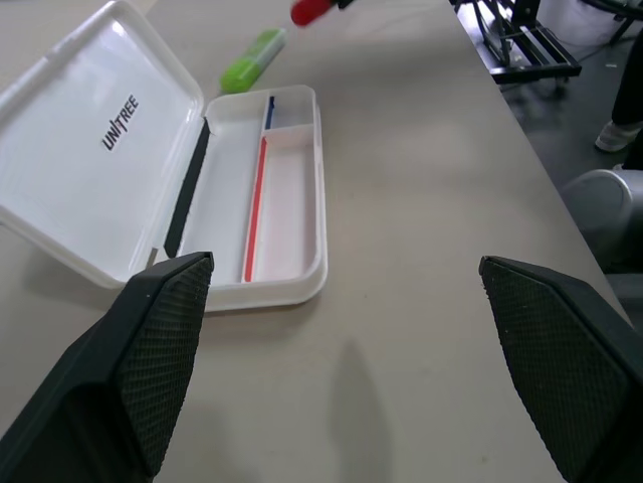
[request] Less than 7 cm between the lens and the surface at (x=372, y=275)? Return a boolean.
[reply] false
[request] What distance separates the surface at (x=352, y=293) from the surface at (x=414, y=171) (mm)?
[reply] 91 mm
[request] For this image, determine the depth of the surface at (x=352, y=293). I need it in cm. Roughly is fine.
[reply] 18 cm
